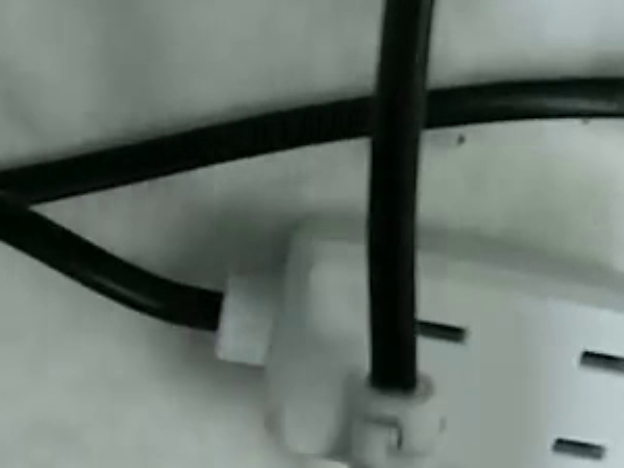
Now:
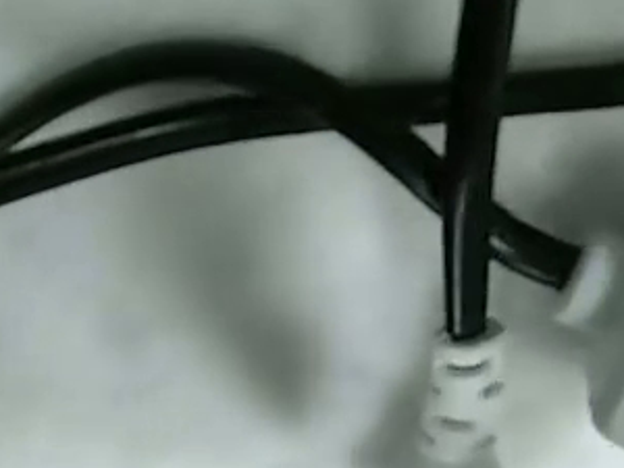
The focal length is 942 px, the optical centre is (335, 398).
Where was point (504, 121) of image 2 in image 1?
[133, 187]
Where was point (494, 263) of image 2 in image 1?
[149, 317]
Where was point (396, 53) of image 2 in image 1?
[25, 141]
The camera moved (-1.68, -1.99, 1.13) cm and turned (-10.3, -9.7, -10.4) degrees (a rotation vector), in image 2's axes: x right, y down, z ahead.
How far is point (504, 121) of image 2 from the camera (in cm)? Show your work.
Same point in image 1: (133, 187)
Lens distortion: small
With the camera's turn undone = (133, 187) rotated by (10.3, 9.7, 10.4) degrees = (346, -15)
Disparity in x = 346 - 504 = -158 px
Pixels from centre = 346 - 335 = 11 px
Depth = (focal length * move right - pixels from centre * move ahead) / disparity = (942 * (-1.68) - 11 * 1.13) / (-158) = (-1582.56 - 12.43) / (-158) = -1594.99 / (-158) = 10.1 cm
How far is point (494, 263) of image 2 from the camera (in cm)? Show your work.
Same point in image 1: (149, 317)
Lens distortion: small
With the camera's turn undone = (149, 317) rotated by (10.3, 9.7, 10.4) degrees = (340, 127)
Disparity in x = 340 - 494 = -154 px
Pixels from centre = 340 - 335 = 5 px
Depth = (focal length * move right - pixels from centre * move ahead) / disparity = (942 * (-1.68) - 5 * 1.13) / (-154) = (-1582.56 - 5.65) / (-154) = -1588.21 / (-154) = 10.3 cm
